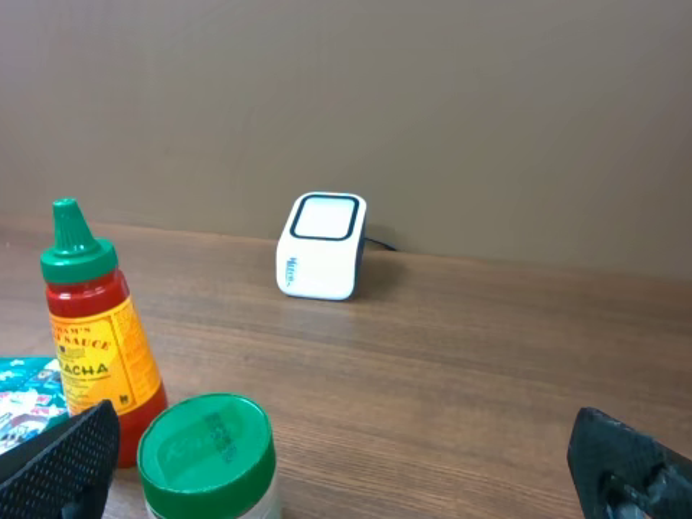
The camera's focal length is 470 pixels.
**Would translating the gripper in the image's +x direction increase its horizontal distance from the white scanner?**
yes

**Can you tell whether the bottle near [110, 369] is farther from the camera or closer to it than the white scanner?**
closer

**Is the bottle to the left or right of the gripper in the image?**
left

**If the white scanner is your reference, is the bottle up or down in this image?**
down

